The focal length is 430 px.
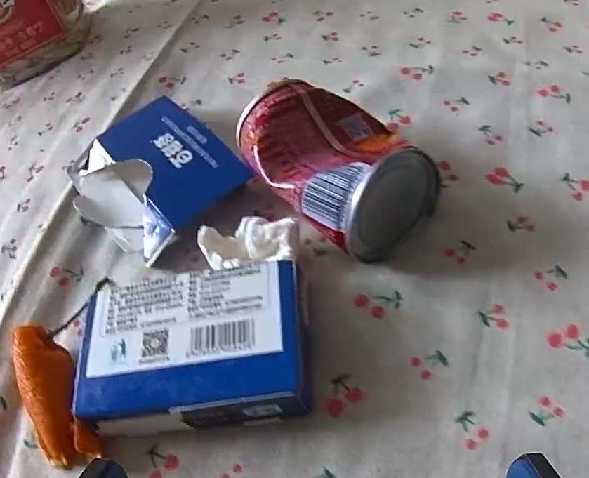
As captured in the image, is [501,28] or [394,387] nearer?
[394,387]

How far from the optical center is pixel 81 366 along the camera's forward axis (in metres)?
0.19

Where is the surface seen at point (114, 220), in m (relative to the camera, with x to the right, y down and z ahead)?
(-0.105, -0.013, 0.270)

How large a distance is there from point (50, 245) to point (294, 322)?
6.79 inches

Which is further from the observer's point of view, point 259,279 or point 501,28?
point 501,28

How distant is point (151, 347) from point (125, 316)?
2.3 cm

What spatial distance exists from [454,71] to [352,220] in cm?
17.3

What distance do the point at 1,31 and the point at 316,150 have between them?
344 mm

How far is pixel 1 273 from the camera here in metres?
0.27

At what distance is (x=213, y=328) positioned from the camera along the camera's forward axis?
7.52 inches

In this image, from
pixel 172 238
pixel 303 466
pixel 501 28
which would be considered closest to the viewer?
pixel 303 466

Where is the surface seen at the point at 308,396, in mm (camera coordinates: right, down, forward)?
(5, 61, 181)

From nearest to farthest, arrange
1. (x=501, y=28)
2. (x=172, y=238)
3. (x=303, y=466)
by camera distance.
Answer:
(x=303, y=466), (x=172, y=238), (x=501, y=28)

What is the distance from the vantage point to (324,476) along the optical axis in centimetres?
16.6

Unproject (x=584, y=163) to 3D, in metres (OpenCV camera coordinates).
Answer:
(0.164, -0.049, 0.238)

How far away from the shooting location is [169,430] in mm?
184

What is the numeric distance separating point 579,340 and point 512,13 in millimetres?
294

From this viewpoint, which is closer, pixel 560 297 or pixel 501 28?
pixel 560 297

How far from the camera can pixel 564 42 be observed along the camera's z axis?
1.028 ft

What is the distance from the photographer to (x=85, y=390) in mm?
183

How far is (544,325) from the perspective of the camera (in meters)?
0.19

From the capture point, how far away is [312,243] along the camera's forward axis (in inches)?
9.27

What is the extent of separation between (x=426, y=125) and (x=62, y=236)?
0.23m
